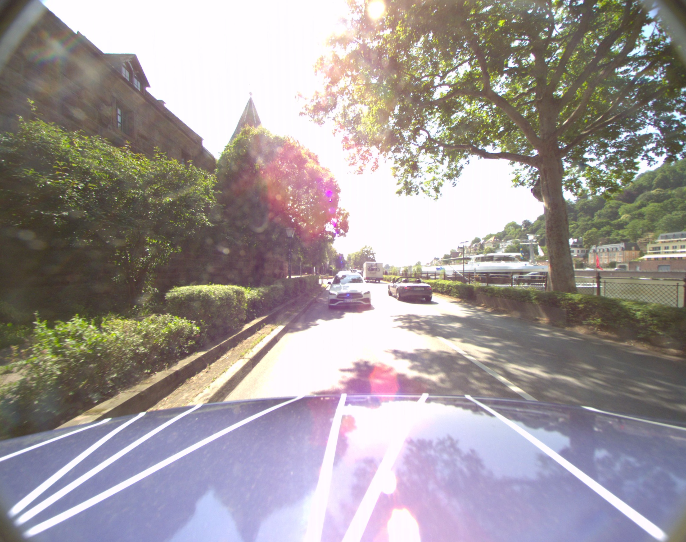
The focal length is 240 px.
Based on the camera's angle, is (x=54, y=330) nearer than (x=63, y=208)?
No

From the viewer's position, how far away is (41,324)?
578 centimetres

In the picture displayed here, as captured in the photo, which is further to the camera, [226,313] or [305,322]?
[305,322]

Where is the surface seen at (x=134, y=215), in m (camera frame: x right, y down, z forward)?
(-5.70, -1.58, 6.54)

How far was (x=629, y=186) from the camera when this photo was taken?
13.8 m

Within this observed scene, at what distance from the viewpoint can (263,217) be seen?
1268 centimetres

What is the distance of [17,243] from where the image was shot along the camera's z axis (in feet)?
19.3

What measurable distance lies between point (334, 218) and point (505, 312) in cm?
1147

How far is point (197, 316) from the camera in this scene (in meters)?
4.17

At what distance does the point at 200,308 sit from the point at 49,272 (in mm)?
5456

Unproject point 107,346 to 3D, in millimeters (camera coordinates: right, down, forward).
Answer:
(-2696, 828, 2737)

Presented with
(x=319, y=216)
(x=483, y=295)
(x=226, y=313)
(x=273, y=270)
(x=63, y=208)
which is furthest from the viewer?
(x=273, y=270)

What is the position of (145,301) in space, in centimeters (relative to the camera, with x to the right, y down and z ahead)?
(-700, 98, 848)

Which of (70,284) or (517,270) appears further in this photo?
(517,270)

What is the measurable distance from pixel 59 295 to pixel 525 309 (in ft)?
49.3

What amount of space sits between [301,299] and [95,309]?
7081 millimetres

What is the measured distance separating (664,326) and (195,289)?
1410 cm

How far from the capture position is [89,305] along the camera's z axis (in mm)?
7857

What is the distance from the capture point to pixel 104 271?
25.0 feet

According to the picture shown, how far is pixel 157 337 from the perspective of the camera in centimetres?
304

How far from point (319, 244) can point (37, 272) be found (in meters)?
14.6

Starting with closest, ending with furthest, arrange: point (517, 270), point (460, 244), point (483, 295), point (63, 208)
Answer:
point (63, 208), point (483, 295), point (460, 244), point (517, 270)

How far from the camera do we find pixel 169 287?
416 inches
